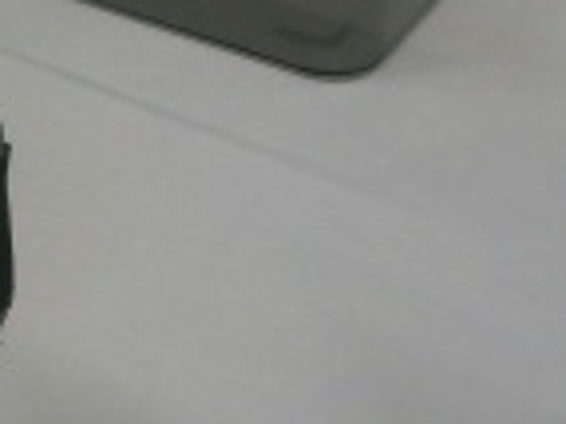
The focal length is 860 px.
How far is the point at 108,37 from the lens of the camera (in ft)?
0.987

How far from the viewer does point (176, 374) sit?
0.197 metres

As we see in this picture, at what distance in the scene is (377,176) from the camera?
24.9 cm

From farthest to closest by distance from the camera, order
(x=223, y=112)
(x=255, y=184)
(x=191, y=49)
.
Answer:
(x=191, y=49) → (x=223, y=112) → (x=255, y=184)

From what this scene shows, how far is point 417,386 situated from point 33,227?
4.23 inches

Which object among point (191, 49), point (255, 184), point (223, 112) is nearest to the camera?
point (255, 184)

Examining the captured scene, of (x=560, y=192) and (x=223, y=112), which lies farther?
(x=223, y=112)

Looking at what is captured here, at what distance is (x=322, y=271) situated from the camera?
0.723 ft

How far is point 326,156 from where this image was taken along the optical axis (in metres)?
0.254

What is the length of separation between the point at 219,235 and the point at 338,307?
38mm

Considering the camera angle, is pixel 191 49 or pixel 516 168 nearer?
pixel 516 168

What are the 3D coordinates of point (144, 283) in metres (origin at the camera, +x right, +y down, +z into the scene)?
(-0.035, 0.017, 0.216)

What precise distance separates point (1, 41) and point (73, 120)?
0.057 m

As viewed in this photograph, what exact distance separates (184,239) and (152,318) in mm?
28

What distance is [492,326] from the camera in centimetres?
20.9

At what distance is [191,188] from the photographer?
243 millimetres

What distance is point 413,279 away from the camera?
0.719 feet

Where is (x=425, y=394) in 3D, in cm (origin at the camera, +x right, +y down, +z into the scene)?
(3.1, 3.9, 19.5)

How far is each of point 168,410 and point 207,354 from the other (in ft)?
0.055

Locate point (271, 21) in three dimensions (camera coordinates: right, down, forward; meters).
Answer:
(-0.004, -0.062, 0.277)

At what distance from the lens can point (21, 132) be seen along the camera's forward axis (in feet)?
0.849

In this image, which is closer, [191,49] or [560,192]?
[560,192]

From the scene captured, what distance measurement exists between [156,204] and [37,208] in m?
0.032
